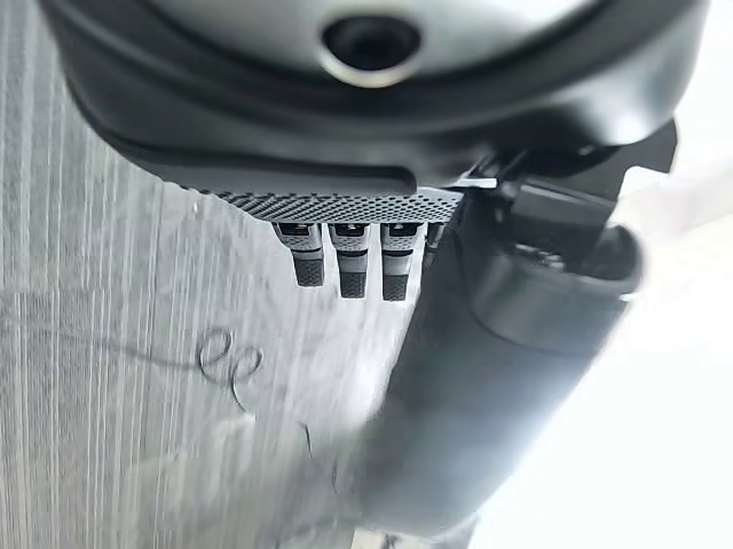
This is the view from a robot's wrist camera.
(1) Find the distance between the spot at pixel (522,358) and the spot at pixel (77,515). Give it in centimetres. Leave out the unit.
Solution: 98.9
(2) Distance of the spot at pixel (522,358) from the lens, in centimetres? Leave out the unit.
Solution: 5.8
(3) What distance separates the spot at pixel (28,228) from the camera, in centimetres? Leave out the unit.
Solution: 50.5
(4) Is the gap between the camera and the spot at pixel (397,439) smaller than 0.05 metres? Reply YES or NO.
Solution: NO
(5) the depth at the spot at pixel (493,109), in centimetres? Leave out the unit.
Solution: 4.6
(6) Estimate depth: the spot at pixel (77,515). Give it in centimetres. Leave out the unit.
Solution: 67.9
